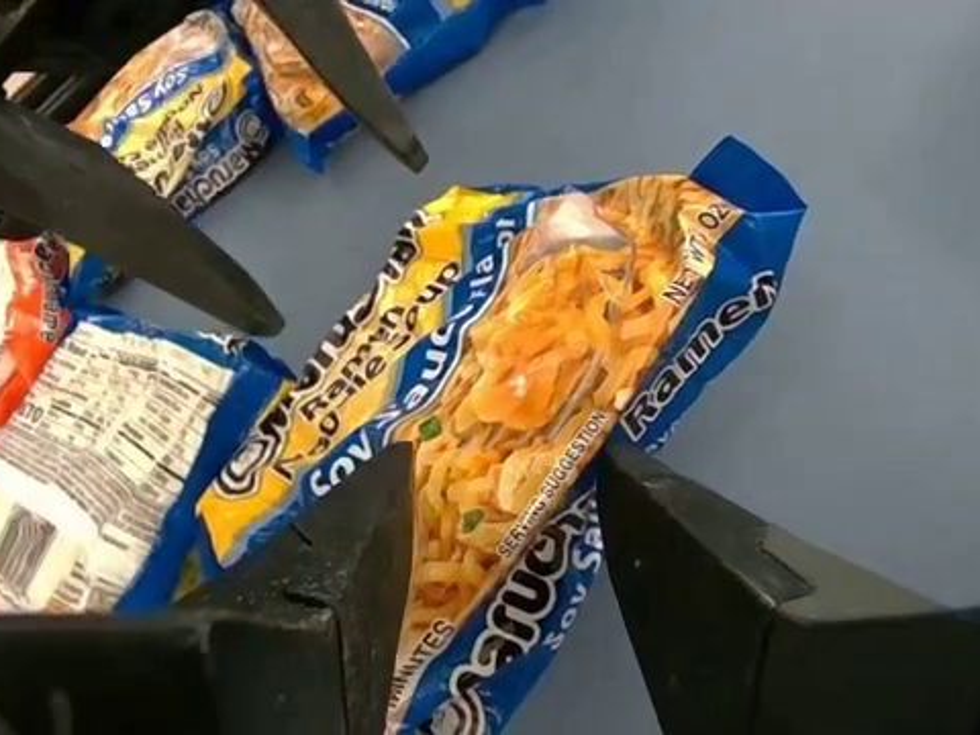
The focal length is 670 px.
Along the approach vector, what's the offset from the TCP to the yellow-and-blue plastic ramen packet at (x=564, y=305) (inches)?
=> 0.6 inches
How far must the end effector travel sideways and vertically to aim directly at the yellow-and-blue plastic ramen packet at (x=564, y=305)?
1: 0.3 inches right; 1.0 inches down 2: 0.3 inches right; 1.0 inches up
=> 2
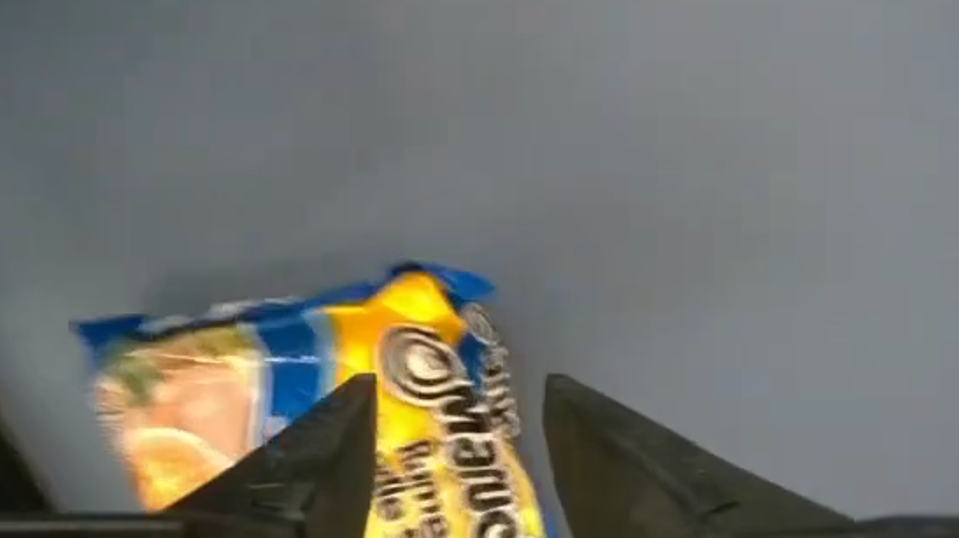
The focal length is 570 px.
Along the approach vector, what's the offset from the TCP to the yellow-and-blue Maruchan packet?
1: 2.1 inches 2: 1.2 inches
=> 2
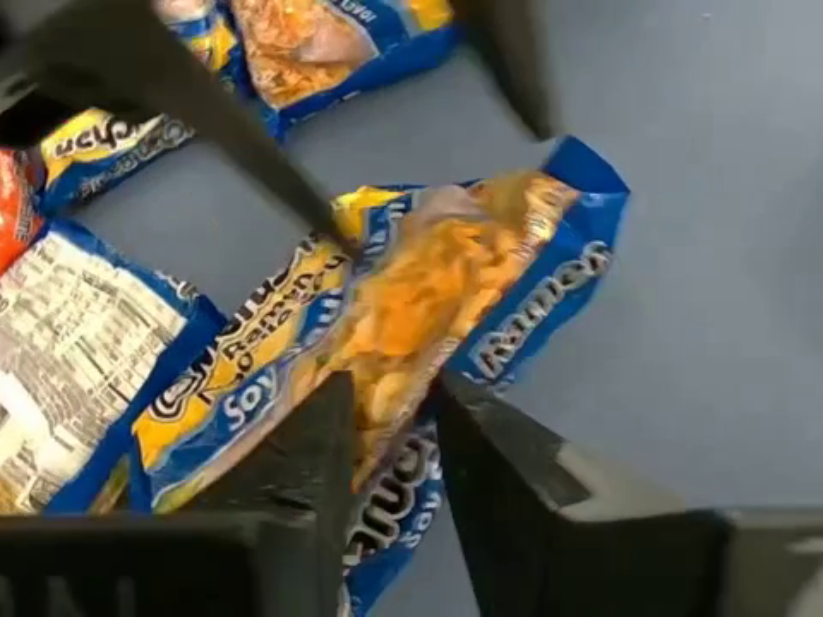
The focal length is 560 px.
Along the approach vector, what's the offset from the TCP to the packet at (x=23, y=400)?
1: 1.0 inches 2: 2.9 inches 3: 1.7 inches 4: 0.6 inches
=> 2
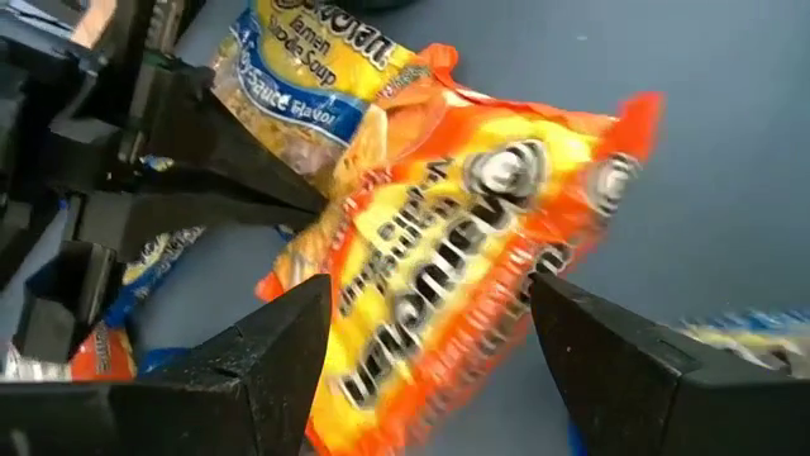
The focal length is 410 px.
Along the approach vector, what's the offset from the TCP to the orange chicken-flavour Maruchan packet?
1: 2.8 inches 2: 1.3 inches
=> 2
